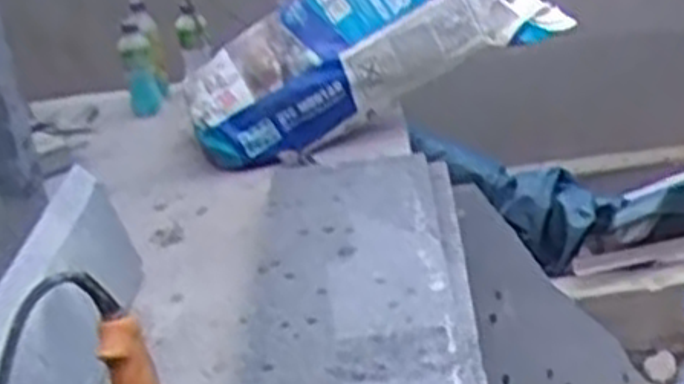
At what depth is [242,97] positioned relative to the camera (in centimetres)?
149.6

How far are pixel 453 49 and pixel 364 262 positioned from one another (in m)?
0.466

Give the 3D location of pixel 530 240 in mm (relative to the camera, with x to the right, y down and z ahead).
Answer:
(367, 96, 2095)

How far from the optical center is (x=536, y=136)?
2.124 meters

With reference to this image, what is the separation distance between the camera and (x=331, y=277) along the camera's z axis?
1.166 metres

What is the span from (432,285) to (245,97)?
484 millimetres

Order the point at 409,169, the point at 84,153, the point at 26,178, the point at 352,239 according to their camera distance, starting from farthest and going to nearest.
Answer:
the point at 84,153 → the point at 409,169 → the point at 352,239 → the point at 26,178

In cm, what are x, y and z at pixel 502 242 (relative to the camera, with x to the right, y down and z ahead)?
(30.9, 9.7, 206.8)

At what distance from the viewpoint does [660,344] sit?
6.882ft

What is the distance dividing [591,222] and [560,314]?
0.195 metres

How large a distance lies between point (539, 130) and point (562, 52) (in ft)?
0.535

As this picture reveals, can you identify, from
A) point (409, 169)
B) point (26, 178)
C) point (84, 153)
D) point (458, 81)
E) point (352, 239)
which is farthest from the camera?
point (458, 81)

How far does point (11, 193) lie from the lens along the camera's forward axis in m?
1.072

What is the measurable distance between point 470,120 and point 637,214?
389 mm

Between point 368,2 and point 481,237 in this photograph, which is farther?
point 481,237

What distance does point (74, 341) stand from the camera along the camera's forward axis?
42.16 inches

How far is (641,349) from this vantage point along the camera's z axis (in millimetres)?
2081

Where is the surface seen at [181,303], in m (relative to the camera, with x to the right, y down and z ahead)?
(-0.177, 0.124, 1.221)

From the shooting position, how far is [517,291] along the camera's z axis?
2048 mm

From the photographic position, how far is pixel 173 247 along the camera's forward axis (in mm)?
1340

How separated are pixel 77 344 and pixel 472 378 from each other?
0.384 m

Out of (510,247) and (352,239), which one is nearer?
(352,239)

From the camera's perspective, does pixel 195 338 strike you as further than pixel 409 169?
No
